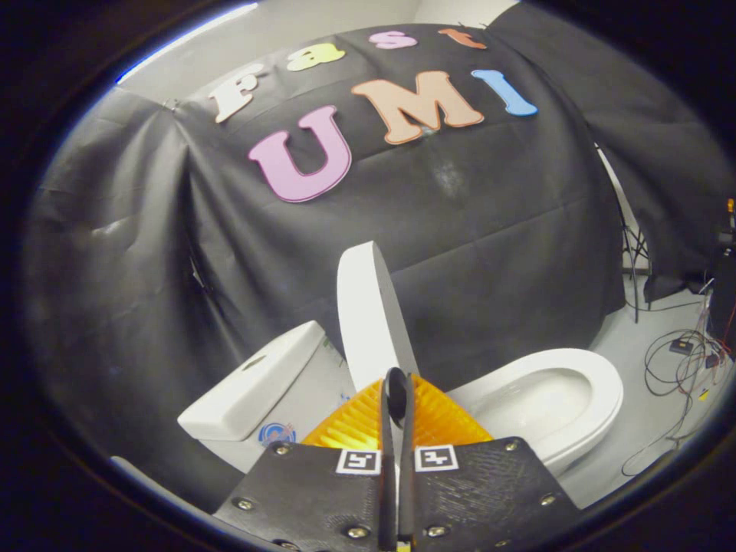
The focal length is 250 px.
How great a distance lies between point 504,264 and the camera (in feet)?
2.282

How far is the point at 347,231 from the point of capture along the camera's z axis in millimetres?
730

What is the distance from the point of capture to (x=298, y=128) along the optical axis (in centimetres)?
68.6

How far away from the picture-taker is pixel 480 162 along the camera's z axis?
0.675m

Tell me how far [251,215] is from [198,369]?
1.790ft

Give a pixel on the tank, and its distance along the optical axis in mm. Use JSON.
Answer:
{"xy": [249, 387], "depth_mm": 235}

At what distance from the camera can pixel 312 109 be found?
2.204ft

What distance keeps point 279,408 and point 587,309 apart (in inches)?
40.75

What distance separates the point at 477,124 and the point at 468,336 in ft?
2.724

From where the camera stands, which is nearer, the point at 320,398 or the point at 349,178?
the point at 320,398

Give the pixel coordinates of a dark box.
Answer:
(728, 291)

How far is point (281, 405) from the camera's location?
0.834ft

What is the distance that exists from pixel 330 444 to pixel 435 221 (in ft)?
2.361

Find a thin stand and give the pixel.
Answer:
(634, 260)

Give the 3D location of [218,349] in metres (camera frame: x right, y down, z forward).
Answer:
(-0.402, 0.213, 0.557)

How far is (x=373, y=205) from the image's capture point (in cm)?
71.9

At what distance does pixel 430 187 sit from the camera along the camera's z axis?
0.702 metres

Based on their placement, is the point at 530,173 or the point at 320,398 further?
the point at 530,173

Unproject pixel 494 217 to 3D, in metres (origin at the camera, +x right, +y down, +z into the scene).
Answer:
(0.386, -0.214, 0.688)

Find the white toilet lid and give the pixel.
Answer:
[363, 307]
